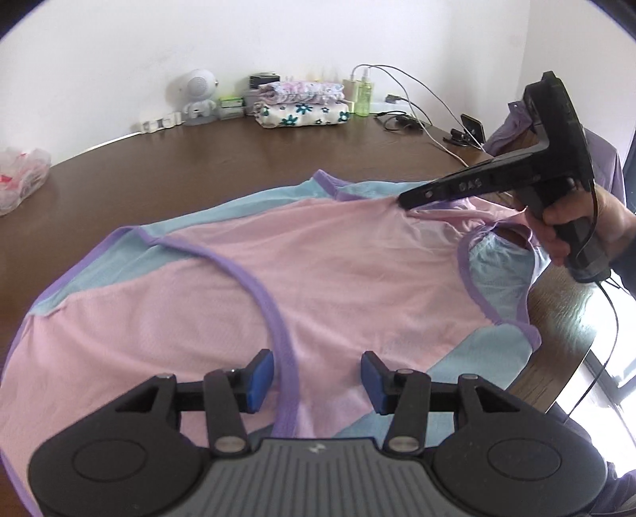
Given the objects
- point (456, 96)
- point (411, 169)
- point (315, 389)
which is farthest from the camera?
point (456, 96)

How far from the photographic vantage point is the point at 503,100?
927mm

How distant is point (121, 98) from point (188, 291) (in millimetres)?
632

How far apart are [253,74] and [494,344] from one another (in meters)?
0.75

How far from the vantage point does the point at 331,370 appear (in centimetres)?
16.6

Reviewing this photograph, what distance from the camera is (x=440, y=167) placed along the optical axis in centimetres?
42.2

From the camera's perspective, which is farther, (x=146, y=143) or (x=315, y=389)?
(x=146, y=143)

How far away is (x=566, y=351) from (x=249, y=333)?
0.26 metres

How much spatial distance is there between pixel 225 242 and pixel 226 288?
5.3cm

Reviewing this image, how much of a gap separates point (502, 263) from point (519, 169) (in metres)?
0.12

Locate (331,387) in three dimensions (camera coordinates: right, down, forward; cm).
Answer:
(0.8, 5.6, 15.8)

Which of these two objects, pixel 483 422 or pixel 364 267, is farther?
pixel 364 267

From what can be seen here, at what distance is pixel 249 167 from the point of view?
36.4cm

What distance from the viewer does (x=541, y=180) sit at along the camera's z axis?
0.16 m

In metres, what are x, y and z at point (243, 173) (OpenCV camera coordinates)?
(-0.095, -0.146, 0.353)

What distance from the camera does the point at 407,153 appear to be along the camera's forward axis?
450 mm

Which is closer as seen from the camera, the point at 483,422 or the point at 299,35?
the point at 483,422

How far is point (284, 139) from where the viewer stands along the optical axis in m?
0.46

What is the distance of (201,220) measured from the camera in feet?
0.86

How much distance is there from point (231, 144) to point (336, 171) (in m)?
0.20

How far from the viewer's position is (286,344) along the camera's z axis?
0.581ft

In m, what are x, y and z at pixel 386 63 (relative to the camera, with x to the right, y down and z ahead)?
(0.205, -0.664, 0.680)

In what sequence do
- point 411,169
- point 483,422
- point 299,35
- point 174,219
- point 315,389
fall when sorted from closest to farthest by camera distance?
1. point 483,422
2. point 315,389
3. point 174,219
4. point 411,169
5. point 299,35
